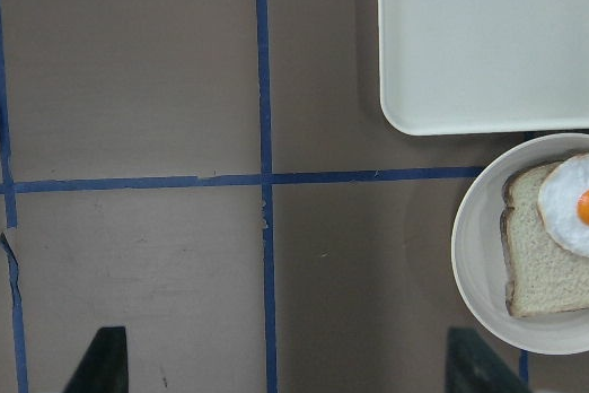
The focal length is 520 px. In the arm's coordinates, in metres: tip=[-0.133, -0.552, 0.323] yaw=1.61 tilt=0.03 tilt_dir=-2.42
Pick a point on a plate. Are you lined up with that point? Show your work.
Plate: pixel (476, 252)
Going straight down, the gripper lands at: (262, 184)
Gap right in the picture ≈ 0.197 m
Gap up in the picture ≈ -0.064 m
Picture right, in the arm's axes = (cos(yaw), sin(yaw)) = (cos(1.61), sin(1.61)) = (-0.039, 0.999)
Picture up, in the arm's axes = (-sin(yaw), cos(yaw)) = (-0.999, -0.039)
Move = gap right × picture right + gap up × picture up = 0.197 × (-0.039, 0.999) + (-0.064) × (-0.999, -0.039) = (0.056, 0.199) m
New position = tip + move = (-0.133, -0.552) + (0.056, 0.199) = (-0.077, -0.353) m
Distance to move = √(0.056² + 0.199²) = 0.207 m
Lined up (within 0.02 m)? 0.207 ≥ 0.02, so no
